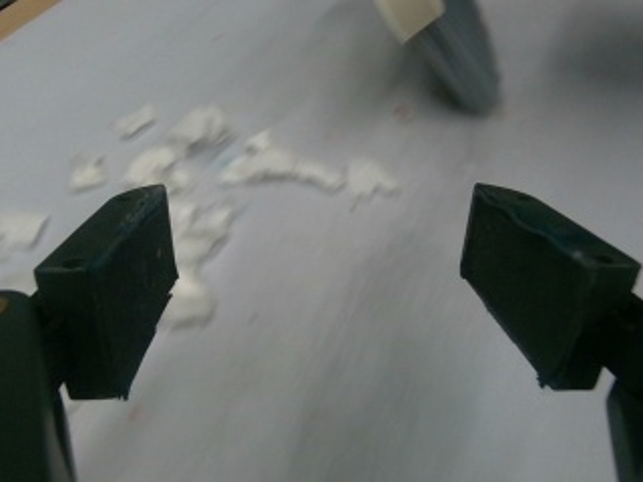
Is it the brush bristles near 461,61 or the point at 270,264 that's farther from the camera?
The brush bristles near 461,61
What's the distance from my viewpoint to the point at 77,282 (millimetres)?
About 70 millimetres
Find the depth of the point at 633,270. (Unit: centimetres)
About 7.6 centimetres
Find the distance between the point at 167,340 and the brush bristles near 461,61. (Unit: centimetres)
About 20.9 centimetres
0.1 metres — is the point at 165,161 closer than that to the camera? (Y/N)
N
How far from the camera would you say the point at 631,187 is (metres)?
About 0.218 metres
